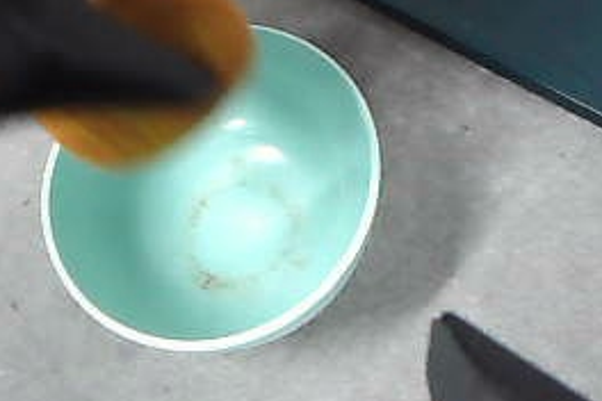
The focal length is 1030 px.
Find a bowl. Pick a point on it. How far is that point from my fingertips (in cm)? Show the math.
Where the fingertips would meet: at (163, 350), depth ≈ 12.3 cm
Bowl: at (215, 244), depth ≈ 39.7 cm
Forward = object depth - fingertip depth = 39.7 - 12.3 = 27.4 cm
Right of the fingertips ≈ 2.2 cm
Down from the fingertips ≈ 2.5 cm
Distance = √(forward² + right² + down²) = √(27.4² + 2.2² + 2.5²) = 27.6 cm
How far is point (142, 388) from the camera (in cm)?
38.2
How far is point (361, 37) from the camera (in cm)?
41.7
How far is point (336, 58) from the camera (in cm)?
41.6
